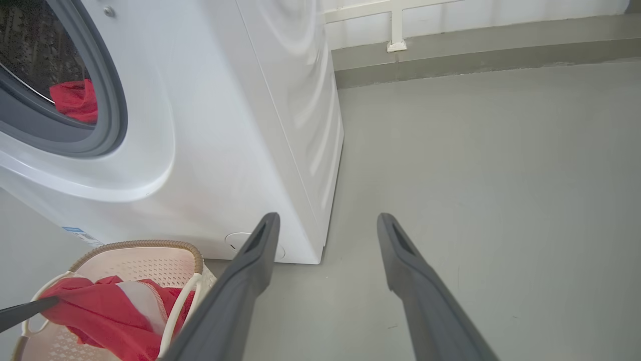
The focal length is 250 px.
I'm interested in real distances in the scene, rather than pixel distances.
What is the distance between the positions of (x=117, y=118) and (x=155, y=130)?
4.5 cm

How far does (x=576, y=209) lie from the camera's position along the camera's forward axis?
40.5 cm

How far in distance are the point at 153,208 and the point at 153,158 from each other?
0.341ft

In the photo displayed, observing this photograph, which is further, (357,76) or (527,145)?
(357,76)

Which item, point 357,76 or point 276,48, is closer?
point 276,48

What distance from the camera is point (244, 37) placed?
211 mm

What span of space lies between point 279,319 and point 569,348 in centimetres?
39.6

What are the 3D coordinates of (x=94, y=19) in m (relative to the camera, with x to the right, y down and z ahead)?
(-0.189, -0.134, 0.197)

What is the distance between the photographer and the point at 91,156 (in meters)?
0.340

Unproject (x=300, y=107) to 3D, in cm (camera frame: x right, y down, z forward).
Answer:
(-2.6, -9.8, 34.1)

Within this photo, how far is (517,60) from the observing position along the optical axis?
72.7cm

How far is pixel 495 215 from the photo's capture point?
43.5cm

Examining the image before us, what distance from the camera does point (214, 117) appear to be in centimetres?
22.8

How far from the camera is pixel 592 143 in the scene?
0.491 m

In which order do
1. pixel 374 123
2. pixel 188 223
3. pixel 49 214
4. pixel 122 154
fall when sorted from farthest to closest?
pixel 374 123
pixel 49 214
pixel 188 223
pixel 122 154

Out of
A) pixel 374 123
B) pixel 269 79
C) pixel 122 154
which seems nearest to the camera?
pixel 269 79

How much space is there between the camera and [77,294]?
259 mm

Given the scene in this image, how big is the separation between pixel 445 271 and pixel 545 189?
262 mm

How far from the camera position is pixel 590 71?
2.144 feet

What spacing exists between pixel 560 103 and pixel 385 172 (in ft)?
1.601

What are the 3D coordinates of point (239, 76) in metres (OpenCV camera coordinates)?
(-0.066, -0.085, 0.205)

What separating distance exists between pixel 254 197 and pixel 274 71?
14.9cm

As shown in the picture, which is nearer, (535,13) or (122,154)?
(122,154)
